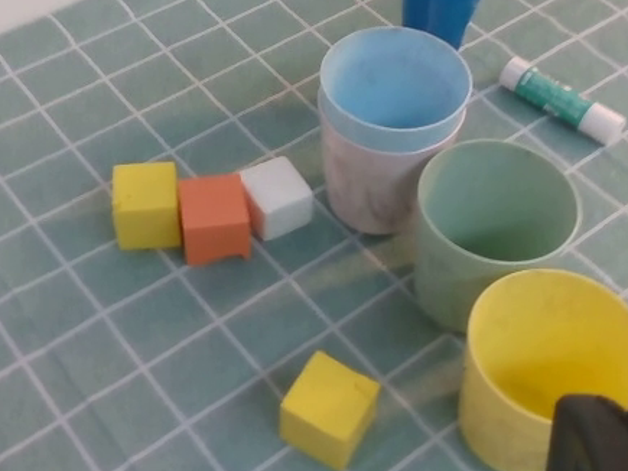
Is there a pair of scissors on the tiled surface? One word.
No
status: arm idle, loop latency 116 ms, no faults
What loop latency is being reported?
116 ms
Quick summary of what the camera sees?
A green tiled surface holds several colored cups, some small blocks and a glue-stick-like tube, with a dark object at the bottom right corner.
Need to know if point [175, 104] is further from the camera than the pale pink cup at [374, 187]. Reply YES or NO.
YES
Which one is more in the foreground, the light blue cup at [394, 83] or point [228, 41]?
the light blue cup at [394, 83]
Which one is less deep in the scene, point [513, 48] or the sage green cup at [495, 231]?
the sage green cup at [495, 231]
